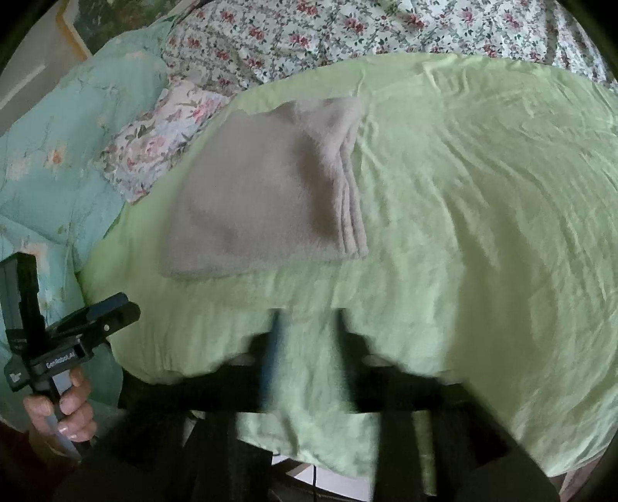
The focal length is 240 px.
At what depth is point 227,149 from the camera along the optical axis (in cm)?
27.3

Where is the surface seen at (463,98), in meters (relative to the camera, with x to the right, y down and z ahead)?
(0.251, -0.255, 0.254)

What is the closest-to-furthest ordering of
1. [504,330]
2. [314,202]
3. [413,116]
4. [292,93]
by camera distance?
[504,330], [314,202], [413,116], [292,93]

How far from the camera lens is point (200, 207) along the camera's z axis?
236 mm

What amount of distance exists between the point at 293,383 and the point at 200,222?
0.582 feet

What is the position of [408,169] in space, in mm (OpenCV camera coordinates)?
(109, -95, 227)

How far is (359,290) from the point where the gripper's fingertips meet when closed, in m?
0.065

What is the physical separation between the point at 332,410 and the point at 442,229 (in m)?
0.169

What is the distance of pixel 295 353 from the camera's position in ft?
0.563

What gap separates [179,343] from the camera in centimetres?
21.6

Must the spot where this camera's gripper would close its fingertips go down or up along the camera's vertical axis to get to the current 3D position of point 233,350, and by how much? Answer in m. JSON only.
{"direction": "down", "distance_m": 0.045}

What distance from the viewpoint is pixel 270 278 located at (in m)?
0.216

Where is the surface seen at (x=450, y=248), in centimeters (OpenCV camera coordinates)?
(11.7, -0.8, 17.0)

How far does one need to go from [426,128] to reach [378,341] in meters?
0.271

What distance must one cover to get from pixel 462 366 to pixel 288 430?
5.19 inches

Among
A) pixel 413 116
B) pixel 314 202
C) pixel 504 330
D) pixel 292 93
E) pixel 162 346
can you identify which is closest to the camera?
pixel 504 330

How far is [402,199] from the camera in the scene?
0.211 meters

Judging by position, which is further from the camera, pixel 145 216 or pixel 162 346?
pixel 145 216

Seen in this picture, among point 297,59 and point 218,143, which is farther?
point 297,59

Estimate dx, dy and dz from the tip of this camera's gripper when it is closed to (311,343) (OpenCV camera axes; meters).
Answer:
(0.002, 0.028, 0.042)

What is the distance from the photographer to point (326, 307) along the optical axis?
0.597ft

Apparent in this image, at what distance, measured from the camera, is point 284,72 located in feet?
1.615

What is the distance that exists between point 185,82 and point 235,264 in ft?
2.269

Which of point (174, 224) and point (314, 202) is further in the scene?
point (174, 224)

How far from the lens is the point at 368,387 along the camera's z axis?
0.074 m

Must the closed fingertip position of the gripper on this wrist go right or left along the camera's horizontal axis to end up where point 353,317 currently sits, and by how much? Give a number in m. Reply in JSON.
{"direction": "right", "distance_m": 0.033}

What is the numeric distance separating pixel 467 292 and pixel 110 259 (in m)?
0.605
